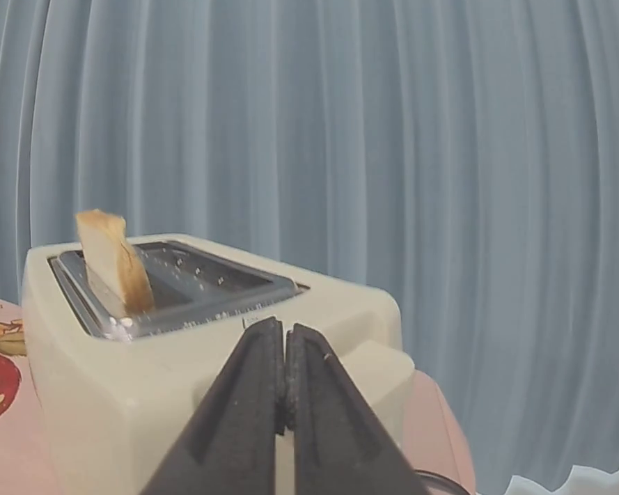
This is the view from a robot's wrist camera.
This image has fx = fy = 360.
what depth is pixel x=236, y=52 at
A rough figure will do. From the lens, pixel x=236, y=52 is about 82 cm away.
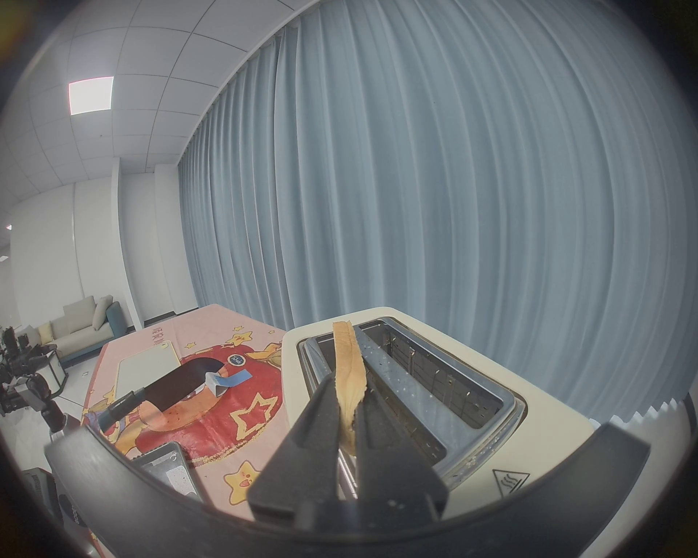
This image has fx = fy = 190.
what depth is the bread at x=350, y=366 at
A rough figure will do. From the lens, the bread at x=350, y=366 is about 9 cm away.
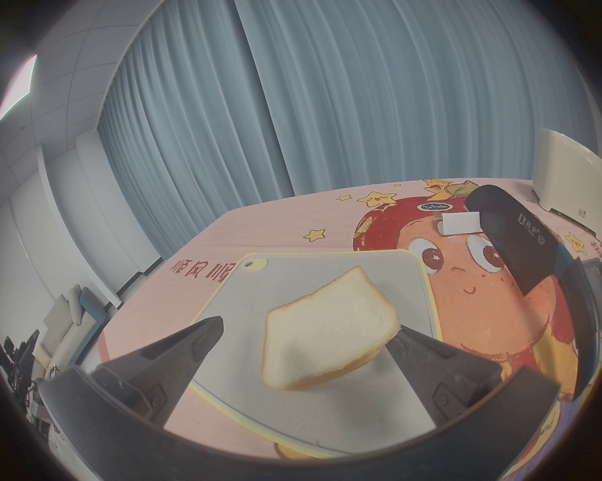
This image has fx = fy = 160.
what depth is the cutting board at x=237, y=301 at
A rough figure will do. From the lens, the cutting board at x=237, y=301 is about 19 cm away.
